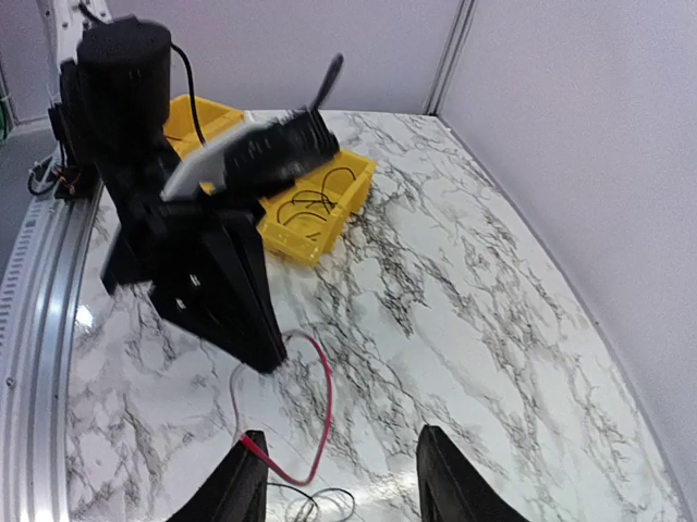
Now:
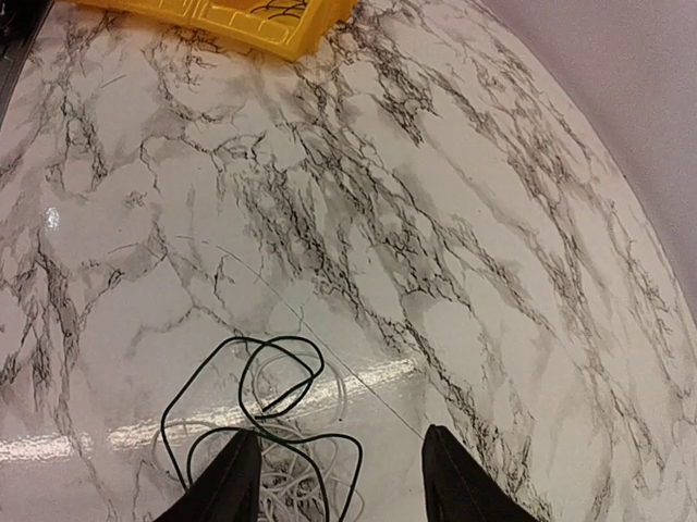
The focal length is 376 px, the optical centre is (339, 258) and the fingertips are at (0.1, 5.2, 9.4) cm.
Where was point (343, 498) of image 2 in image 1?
out of view
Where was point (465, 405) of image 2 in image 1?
out of view
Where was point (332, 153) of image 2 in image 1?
[342, 350]
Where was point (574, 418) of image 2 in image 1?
out of view
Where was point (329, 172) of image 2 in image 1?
[339, 365]
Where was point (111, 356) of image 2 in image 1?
[187, 491]
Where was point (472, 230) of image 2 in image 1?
[445, 404]
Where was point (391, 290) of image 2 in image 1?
[380, 454]
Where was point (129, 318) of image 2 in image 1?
[199, 467]
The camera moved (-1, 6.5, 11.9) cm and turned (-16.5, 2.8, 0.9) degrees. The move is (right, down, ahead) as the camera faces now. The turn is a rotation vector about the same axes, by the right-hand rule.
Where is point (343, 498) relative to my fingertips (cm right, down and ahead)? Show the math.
Same point in image 1: out of view, so can't triangulate
Depth by eye ≈ 18.6 cm
Right of the camera ≈ 0.2 cm
Down from the camera ≈ 13.8 cm
From the fingertips = (right, down, depth) - fingertips = (0.2, 13.8, 18.6) - (0.1, 5.2, 9.4) = (0.1, 8.6, 9.2) cm
Would closing now pinch that exact spot? no
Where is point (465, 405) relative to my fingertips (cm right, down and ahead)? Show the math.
Same point in image 1: out of view, so can't triangulate
Depth by eye ≈ 22.6 cm
Right of the camera ≈ 8.3 cm
Down from the camera ≈ 9.7 cm
From the fingertips = (right, down, depth) - fingertips = (8.3, 9.7, 22.6) - (0.1, 5.2, 9.4) = (8.2, 4.5, 13.2) cm
Would closing now pinch that exact spot? no
